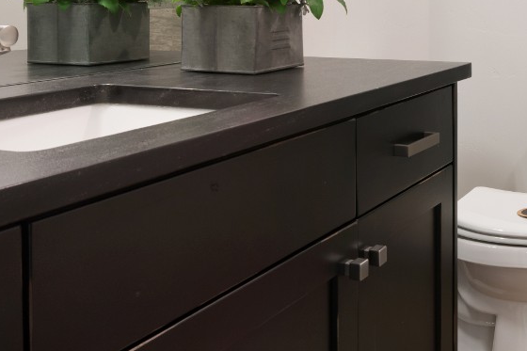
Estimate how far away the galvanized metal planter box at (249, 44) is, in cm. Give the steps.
Opposite edges: (181, 41), (303, 41)
Real size: about 20.1 cm
Apparent size = 303 - 181 = 122 px
Focal length: about 820 px
Distance from the camera = focal length * real size / apparent size = 820 * 20.1 / 122 = 135.1 cm
